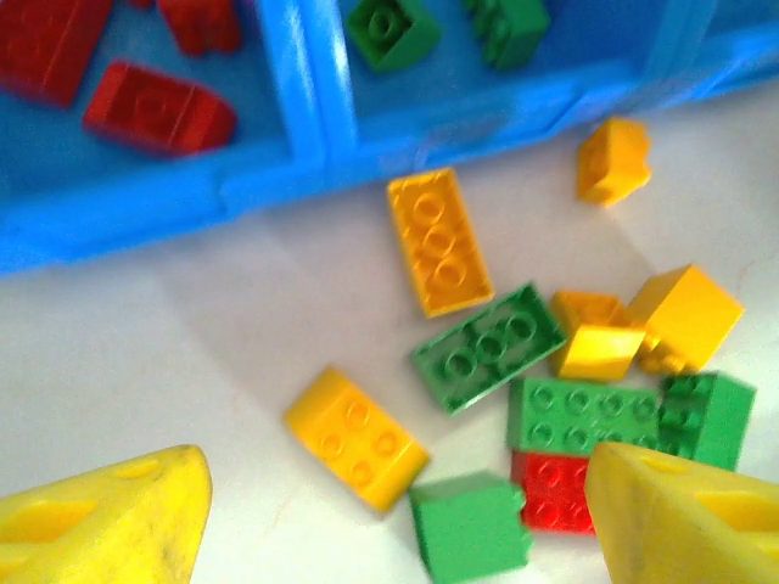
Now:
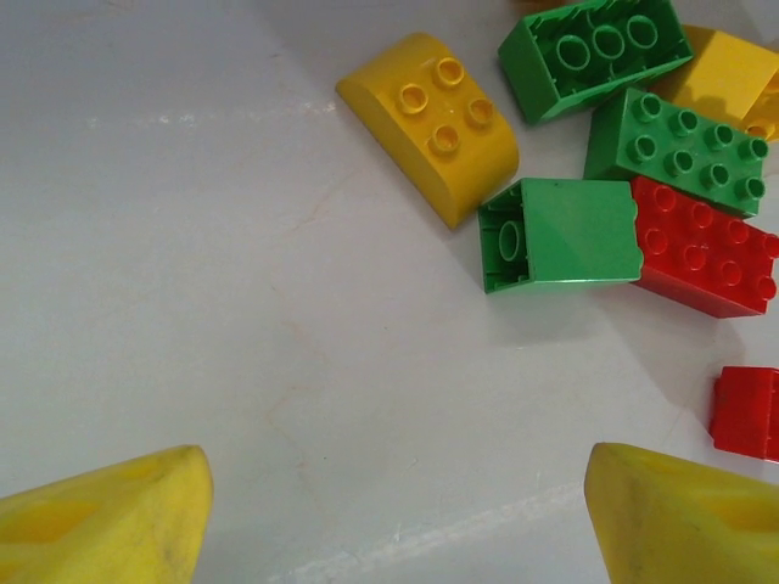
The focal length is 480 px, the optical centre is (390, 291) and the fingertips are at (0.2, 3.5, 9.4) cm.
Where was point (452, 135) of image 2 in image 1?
[365, 467]
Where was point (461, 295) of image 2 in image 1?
[400, 562]
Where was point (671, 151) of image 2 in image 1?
[568, 430]
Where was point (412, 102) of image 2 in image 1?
[331, 446]
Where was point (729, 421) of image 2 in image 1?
out of view
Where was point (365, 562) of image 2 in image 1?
out of view
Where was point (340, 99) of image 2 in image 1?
[286, 424]
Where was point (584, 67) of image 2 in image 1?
[475, 371]
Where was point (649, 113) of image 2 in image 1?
[544, 402]
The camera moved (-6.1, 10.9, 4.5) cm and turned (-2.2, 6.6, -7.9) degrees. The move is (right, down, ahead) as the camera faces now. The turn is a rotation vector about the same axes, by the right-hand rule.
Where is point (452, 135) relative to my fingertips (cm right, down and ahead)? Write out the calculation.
Match in image 1: (365, 467)
Lens distortion: small
Without the rotation = (365, 467) rotated by (2.2, -6.6, 7.9) degrees = (287, 440)
Disparity in y = 440 - 135 = 305 px
Pixels from centre = 440 - 291 = 149 px
Depth = (focal length × move down - pixels from centre × move ahead) / disparity = (480 × 10.9 - 149 × 4.5) / 305 = (5232 - 670.5) / 305 = 4561.5 / 305 = 15.0 cm
Right of the camera = (x - centre x) × depth / focal length = (452 - 390) × 15.0 / 480 = 1.9 cm
Down from the camera = (y - centre y) × depth / focal length = (135 - 291) × 15.0 / 480 = -4.9 cm
From the fingertips = (right, down, depth) - fingertips = (1.9, -4.9, 15.0) - (0.2, 3.5, 9.4) = (1.7, -8.4, 5.6) cm
Would the fingertips close on that exact spot? no
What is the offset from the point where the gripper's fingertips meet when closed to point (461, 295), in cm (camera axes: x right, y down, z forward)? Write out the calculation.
Match in image 1: (400, 562)
Lens distortion: small
Without the rotation = (400, 562) rotated by (2.2, -6.6, 7.9) degrees = (309, 535)
Disparity in y = 535 - 295 = 240 px
Pixels from centre = 535 - 291 = 244 px
Depth = (focal length × move down - pixels from centre × move ahead) / disparity = (480 × 10.9 - 244 × 4.5) / 240 = (5232 - 1098) / 240 = 4134 / 240 = 17.2 cm
Right of the camera = (x - centre x) × depth / focal length = (461 - 390) × 17.2 / 480 = 2.5 cm
Down from the camera = (y - centre y) × depth / focal length = (295 - 291) × 17.2 / 480 = 0.1 cm
From the fingertips = (right, down, depth) - fingertips = (2.5, 0.1, 17.2) - (0.2, 3.5, 9.4) = (2.3, -3.4, 7.8) cm
Would the fingertips close on that exact spot? no
